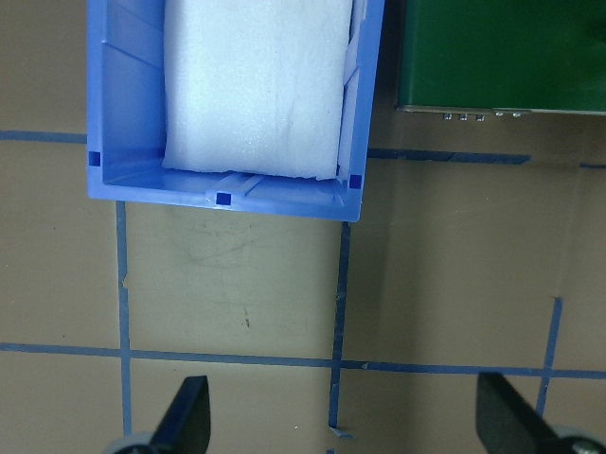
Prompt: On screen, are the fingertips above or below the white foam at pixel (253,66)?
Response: below

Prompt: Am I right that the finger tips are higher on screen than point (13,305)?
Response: no

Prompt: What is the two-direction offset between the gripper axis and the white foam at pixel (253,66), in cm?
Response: 6.2 left, 17.7 up

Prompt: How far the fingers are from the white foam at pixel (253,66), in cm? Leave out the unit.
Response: 32.1

